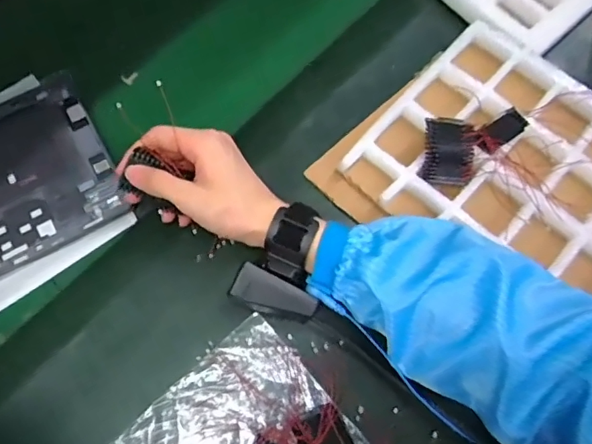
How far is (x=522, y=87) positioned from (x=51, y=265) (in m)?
0.474

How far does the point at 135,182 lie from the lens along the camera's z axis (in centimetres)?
39.5

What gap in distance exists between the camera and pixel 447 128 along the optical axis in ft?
1.455

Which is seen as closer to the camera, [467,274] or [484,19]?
[467,274]

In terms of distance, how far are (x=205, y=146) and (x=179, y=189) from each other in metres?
0.041

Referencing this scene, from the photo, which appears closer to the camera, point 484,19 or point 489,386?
point 489,386

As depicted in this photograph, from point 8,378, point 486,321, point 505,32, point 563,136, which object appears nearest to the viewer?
point 486,321

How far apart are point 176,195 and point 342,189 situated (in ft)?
0.524

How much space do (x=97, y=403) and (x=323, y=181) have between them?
10.66 inches

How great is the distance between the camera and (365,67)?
538 mm

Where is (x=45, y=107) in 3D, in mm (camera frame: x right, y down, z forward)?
(-249, -113, 504)

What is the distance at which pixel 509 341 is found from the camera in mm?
342

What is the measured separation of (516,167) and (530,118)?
54 mm

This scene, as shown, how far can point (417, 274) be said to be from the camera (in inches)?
14.66

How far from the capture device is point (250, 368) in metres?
0.415

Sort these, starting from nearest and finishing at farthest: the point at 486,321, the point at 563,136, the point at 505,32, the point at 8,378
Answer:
1. the point at 486,321
2. the point at 8,378
3. the point at 563,136
4. the point at 505,32

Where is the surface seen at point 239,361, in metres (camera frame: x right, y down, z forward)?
(-0.047, 0.116, 0.416)

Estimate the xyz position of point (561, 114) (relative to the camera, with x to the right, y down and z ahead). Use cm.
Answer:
(24.2, -9.8, 47.2)

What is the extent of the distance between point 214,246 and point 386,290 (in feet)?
0.522

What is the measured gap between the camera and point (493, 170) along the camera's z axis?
45.3 centimetres

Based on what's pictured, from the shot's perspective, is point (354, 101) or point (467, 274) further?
point (354, 101)

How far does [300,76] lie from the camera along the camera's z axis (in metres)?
0.522

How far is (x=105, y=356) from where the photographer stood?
16.14 inches
